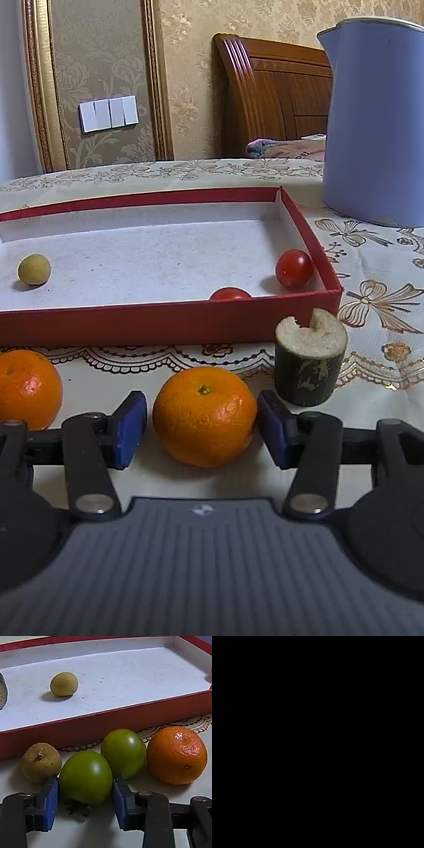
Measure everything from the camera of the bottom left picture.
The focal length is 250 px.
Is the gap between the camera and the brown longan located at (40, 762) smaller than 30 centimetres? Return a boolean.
true
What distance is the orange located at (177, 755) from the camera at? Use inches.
about 6.5 inches
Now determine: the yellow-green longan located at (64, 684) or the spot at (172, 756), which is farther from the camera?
the yellow-green longan located at (64, 684)
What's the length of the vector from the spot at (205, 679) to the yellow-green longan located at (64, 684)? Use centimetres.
about 18.5 centimetres
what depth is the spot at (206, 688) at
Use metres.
about 0.292 metres
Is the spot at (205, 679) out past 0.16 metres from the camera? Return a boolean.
true
